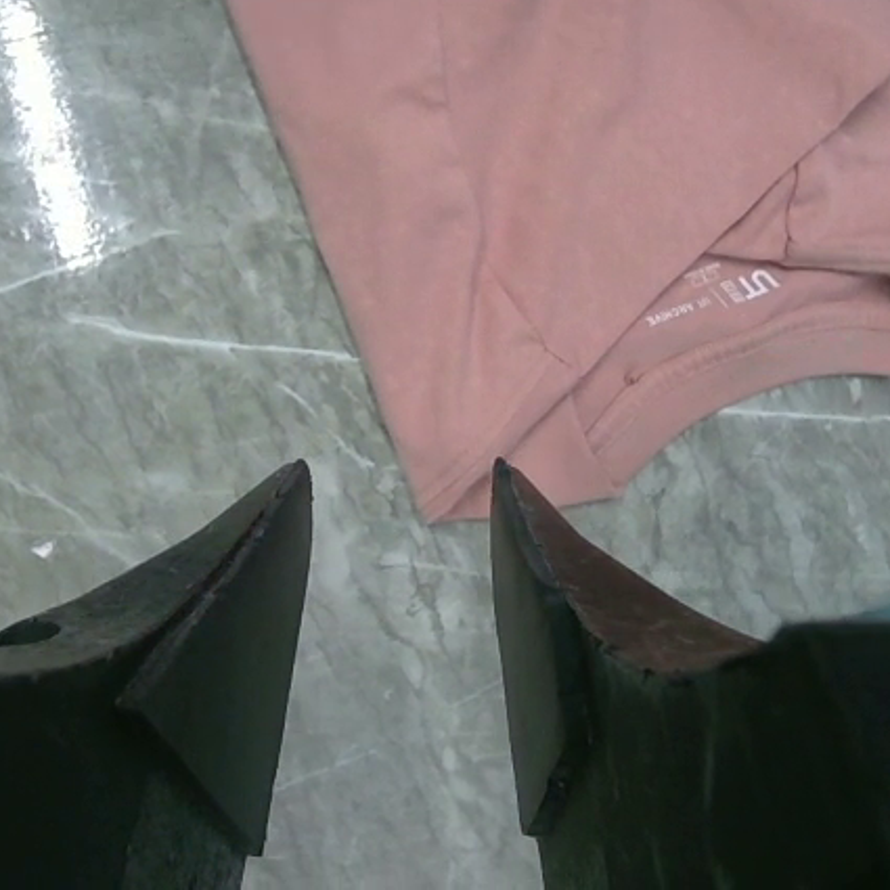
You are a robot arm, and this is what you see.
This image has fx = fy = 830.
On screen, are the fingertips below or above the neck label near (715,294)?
below
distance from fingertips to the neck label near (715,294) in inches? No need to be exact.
8 in
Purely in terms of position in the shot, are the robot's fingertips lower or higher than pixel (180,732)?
higher
